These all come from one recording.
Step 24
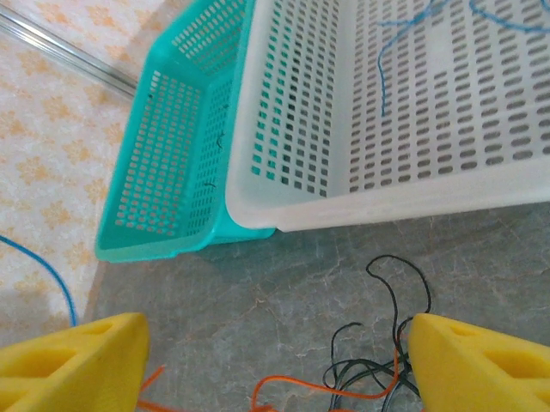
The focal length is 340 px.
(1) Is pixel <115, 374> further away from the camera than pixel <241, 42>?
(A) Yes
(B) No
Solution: (B) No
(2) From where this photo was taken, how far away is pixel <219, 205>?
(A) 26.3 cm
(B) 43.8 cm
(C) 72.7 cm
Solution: (A) 26.3 cm
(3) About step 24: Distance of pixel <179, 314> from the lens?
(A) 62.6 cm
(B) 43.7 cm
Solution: (B) 43.7 cm
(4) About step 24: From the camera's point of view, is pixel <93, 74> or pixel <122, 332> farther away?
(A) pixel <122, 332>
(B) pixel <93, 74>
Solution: (B) pixel <93, 74>
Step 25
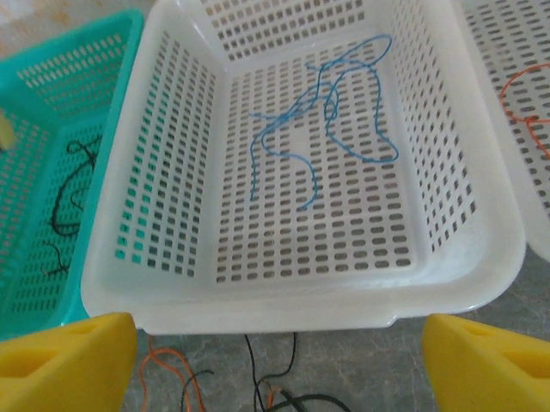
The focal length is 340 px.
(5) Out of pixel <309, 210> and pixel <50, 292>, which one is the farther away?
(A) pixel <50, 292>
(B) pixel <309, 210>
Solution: (A) pixel <50, 292>
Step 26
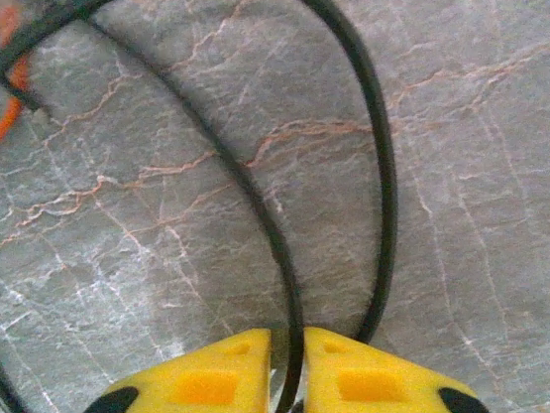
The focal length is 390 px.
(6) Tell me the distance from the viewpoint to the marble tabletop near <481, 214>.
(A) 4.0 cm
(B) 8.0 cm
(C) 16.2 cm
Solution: (B) 8.0 cm
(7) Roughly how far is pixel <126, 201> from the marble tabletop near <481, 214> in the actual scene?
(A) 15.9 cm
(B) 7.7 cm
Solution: (B) 7.7 cm
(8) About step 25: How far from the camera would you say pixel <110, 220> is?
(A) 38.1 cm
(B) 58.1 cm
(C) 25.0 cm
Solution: (C) 25.0 cm
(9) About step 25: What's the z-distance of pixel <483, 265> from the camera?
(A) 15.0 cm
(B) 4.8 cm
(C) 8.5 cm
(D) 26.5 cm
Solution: (A) 15.0 cm
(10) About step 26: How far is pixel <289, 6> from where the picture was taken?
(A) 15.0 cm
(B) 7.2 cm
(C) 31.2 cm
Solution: (B) 7.2 cm
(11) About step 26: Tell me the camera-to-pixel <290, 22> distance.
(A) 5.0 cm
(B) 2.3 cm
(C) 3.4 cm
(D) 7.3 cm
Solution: (D) 7.3 cm
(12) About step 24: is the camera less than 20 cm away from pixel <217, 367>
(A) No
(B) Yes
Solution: (A) No
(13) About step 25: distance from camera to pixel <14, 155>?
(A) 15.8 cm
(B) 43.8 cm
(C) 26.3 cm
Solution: (B) 43.8 cm
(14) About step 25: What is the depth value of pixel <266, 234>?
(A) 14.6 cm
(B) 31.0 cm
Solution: (B) 31.0 cm
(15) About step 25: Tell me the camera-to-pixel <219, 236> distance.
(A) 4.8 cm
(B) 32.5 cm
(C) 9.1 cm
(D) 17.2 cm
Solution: (B) 32.5 cm
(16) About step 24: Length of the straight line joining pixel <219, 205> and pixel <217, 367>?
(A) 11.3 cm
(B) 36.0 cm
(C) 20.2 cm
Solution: (C) 20.2 cm
